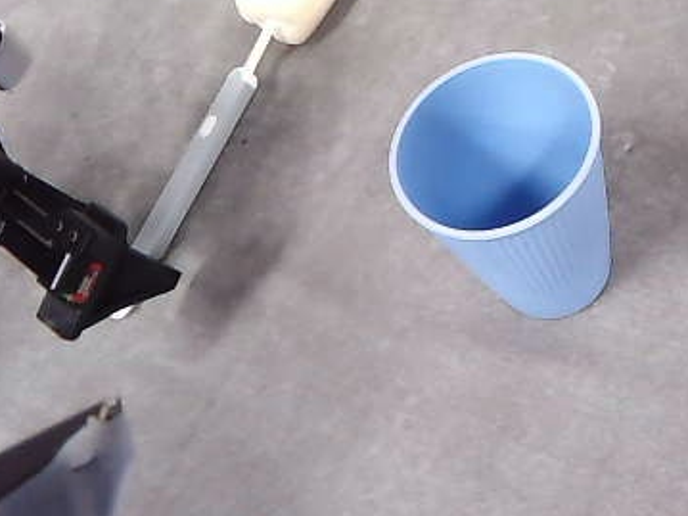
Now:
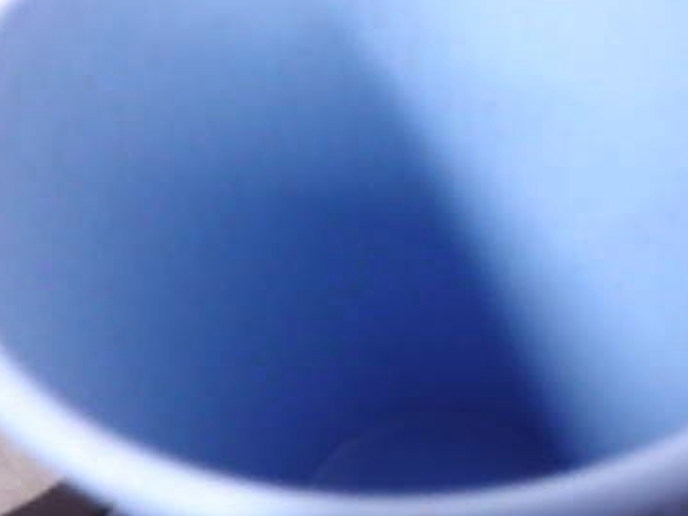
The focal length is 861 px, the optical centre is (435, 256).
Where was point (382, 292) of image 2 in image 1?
[496, 176]
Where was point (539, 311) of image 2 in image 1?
[550, 165]
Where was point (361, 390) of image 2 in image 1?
[495, 214]
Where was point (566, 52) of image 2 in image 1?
[537, 90]
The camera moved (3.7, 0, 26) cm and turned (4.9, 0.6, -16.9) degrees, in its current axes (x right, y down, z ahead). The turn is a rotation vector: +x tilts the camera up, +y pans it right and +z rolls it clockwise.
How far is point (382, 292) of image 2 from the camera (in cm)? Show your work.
Match in image 1: (496, 176)
Lens distortion: small
Without the rotation = (496, 176) rotated by (-4.9, -0.6, 16.9) degrees = (497, 269)
Shift in x = 497 - 382 = 115 px
Pixels from centre = 497 - 435 = 62 px
Depth = (focal length * move right - pixels from centre * move ahead) / shift = (861 * 3.7 - 62 * 26) / 115 = (3185.7 - 1612) / 115 = 1573.7 / 115 = 13.7 cm
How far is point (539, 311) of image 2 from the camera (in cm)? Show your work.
Match in image 1: (550, 165)
Lens distortion: small
Without the rotation = (550, 165) rotated by (-4.9, -0.6, 16.9) degrees = (551, 274)
Shift in y = 274 - 311 = -37 px
Pixels from centre = 274 - 256 = 18 px
Depth = (focal length * move down - pixels from centre * move ahead) / shift = (861 * 0 - 18 * 26) / (-37) = (0 - 468) / (-37) = -468 / (-37) = 12.6 cm
